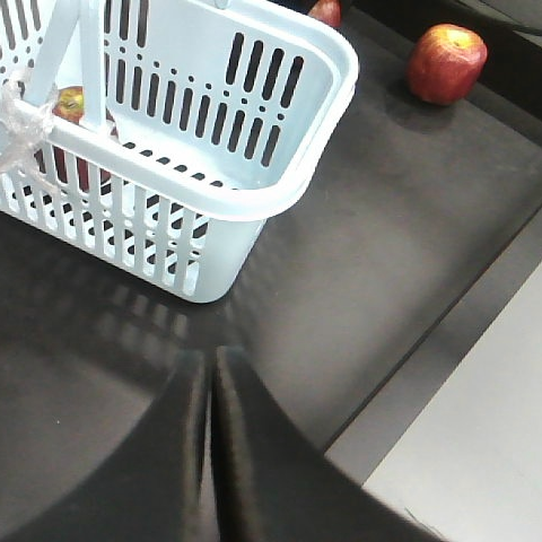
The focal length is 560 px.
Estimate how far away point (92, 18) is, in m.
0.260
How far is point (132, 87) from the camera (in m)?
0.493
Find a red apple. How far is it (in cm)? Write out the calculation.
Location: (447, 57)
Endpoints: (414, 48), (476, 79)
Span in pixels = √((476 − 414)² + (79 − 48)²) = 69 px
Physical span ≈ 7.3 cm
Distance = focal length × physical span / span in pixels = 560 × 7.3 / 69 = 59.2 cm
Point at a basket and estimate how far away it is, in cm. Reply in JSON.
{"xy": [225, 93], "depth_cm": 46.4}
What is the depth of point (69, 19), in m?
0.264
